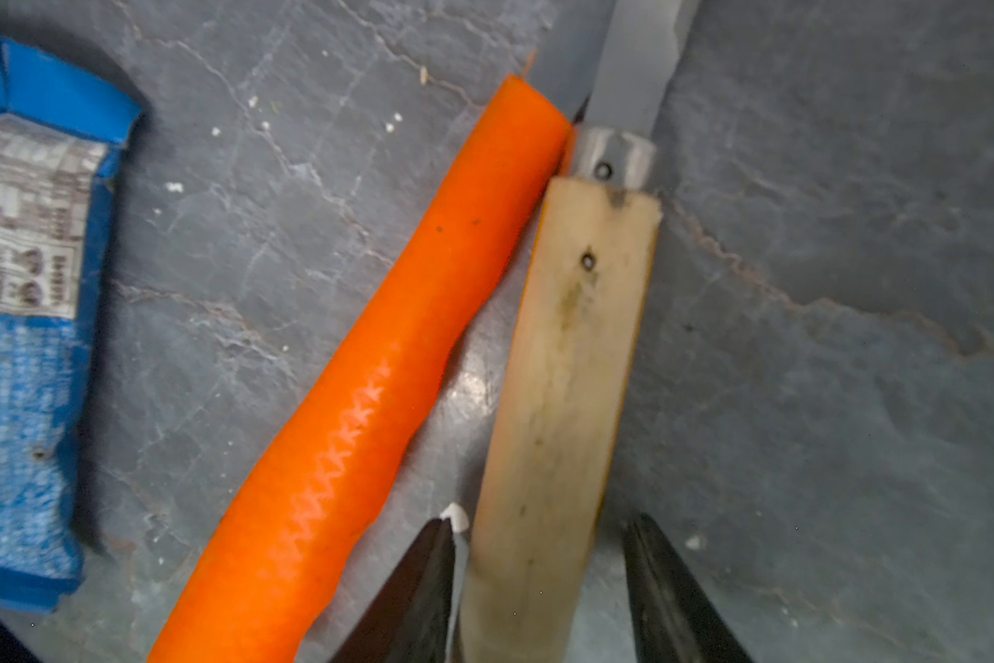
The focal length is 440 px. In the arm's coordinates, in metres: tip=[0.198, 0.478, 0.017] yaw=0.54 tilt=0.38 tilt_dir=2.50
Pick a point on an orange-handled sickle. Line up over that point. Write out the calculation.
Orange-handled sickle: at (313, 495)
Spot straight below the gripper: (547, 529)
Gap right in the image ~ -0.045 m
Gap up in the image ~ 0.014 m
Image right, in the arm's axes = (cos(yaw), sin(yaw)) = (cos(0.54), sin(0.54)) = (0.858, 0.514)
Image up, in the arm's axes = (-sin(yaw), cos(yaw)) = (-0.514, 0.858)
Move = gap right * image right + gap up * image up = -0.045 * (0.858, 0.514) + 0.014 * (-0.514, 0.858) = (-0.046, -0.011) m
Goal = tip + move = (0.198, 0.478) + (-0.046, -0.011) = (0.152, 0.467) m
Distance to move = sqrt((-0.046)**2 + (-0.011)**2) = 0.047 m
Lined up already (within 0.02 m)? 0.047 >= 0.02, so no
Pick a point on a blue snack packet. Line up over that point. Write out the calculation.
Blue snack packet: at (32, 125)
Spot straight below the gripper: (547, 529)
Gap right in the image ~ -0.111 m
Gap up in the image ~ 0.084 m
Image right, in the arm's axes = (cos(yaw), sin(yaw)) = (cos(0.54), sin(0.54)) = (0.858, 0.514)
Image up, in the arm's axes = (-sin(yaw), cos(yaw)) = (-0.514, 0.858)
Move = gap right * image right + gap up * image up = -0.111 * (0.858, 0.514) + 0.084 * (-0.514, 0.858) = (-0.138, 0.015) m
Goal = tip + move = (0.198, 0.478) + (-0.138, 0.015) = (0.060, 0.493) m
Distance to move = sqrt((-0.138)**2 + 0.015**2) = 0.139 m
Lined up already (within 0.02 m)? 0.139 >= 0.02, so no
